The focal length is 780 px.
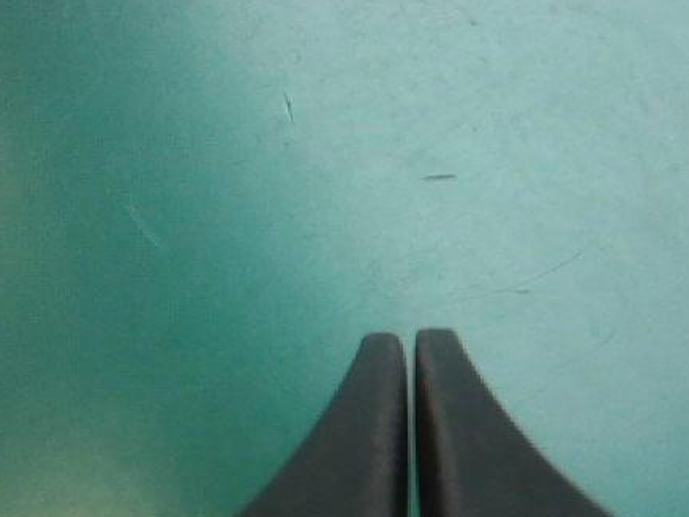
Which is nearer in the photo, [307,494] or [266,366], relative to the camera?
[307,494]

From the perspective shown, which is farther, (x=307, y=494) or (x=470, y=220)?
(x=470, y=220)

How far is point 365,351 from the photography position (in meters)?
0.110

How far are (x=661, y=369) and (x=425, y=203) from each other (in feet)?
0.260

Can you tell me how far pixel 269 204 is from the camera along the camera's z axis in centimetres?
23.0

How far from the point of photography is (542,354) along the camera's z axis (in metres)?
0.216

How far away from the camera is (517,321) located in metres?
0.218

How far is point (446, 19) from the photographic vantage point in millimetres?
239

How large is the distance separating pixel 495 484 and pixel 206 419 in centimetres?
15.1

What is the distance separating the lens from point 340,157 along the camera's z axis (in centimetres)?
23.1

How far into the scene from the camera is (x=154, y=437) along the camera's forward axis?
218mm

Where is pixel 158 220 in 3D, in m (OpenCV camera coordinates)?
(-0.053, -0.011, 0.231)

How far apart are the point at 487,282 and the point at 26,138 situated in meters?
0.142

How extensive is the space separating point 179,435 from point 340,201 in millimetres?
77

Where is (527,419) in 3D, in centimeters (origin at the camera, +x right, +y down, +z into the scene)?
(4.9, 4.3, 21.2)

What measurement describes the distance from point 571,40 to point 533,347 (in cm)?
9.6

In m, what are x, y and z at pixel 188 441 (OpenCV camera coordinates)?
(-0.041, 0.048, 0.217)

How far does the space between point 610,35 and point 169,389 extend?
16.7 centimetres

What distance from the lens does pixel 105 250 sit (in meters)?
0.230

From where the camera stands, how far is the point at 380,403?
0.095 meters

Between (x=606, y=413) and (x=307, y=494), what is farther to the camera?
(x=606, y=413)
